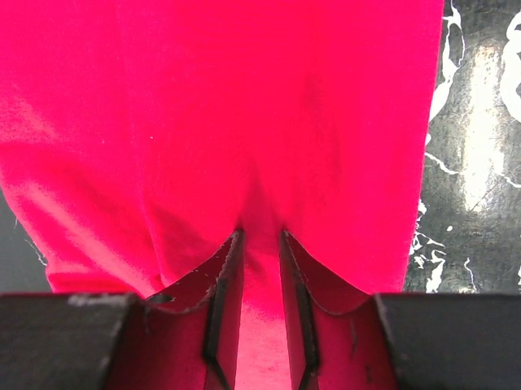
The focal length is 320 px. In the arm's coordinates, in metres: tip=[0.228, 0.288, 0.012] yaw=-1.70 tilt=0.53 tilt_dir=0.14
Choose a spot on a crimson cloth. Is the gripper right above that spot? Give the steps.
Crimson cloth: at (165, 125)
Spot straight below the gripper: (259, 239)
Error right in the picture ~ -0.036 m
Error up in the picture ~ 0.054 m
Picture right, in the arm's axes = (cos(yaw), sin(yaw)) = (cos(-1.70), sin(-1.70)) = (-0.129, -0.992)
Picture up, in the arm's axes = (-sin(yaw), cos(yaw)) = (0.992, -0.129)
Move = error right * picture right + error up * picture up = -0.036 * (-0.129, -0.992) + 0.054 * (0.992, -0.129) = (0.058, 0.029) m
New position = tip + move = (0.228, 0.288) + (0.058, 0.029) = (0.286, 0.317) m
Distance to move = sqrt(0.058**2 + 0.029**2) = 0.065 m
Lined up (within 0.02 m)? 0.065 >= 0.02, so no
